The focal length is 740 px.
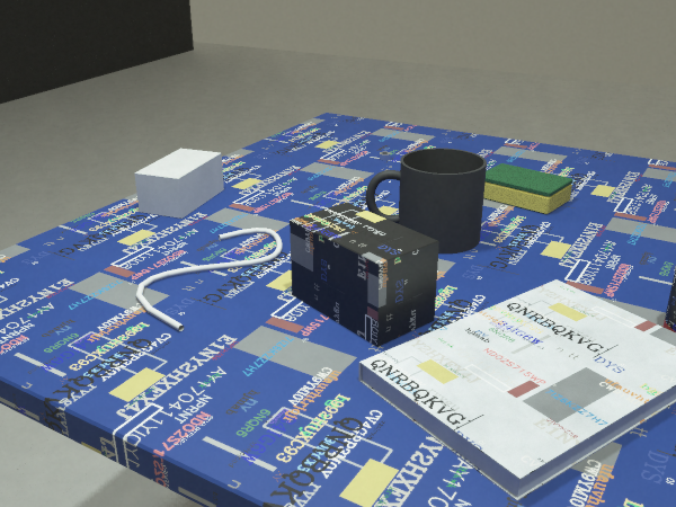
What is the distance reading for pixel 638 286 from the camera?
726mm

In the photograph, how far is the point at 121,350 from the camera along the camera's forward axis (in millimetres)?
619

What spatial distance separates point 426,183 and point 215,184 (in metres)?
0.311

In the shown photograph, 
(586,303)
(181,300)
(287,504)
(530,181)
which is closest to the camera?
(287,504)

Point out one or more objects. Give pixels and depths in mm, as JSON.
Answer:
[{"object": "box", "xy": [364, 272], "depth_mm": 610}, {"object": "sponge", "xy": [526, 188], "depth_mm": 895}]

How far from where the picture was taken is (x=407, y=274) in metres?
0.619

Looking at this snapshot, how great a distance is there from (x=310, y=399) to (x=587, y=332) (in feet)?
0.773

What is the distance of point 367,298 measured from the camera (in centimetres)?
61.6

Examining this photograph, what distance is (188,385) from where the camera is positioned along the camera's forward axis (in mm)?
574

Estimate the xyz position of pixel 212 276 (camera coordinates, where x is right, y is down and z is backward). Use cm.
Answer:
(-12.8, 2.3, -74.5)

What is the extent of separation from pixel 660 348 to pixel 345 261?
0.848ft

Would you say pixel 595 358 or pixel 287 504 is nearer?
pixel 287 504

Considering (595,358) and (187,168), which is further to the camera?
(187,168)

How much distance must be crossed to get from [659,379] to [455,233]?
28.0 cm

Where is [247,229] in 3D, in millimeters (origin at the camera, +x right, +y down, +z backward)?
(-104, -28, -839)

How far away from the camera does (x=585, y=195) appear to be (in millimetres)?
950

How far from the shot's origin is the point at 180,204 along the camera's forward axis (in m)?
0.875

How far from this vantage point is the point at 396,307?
2.045 feet
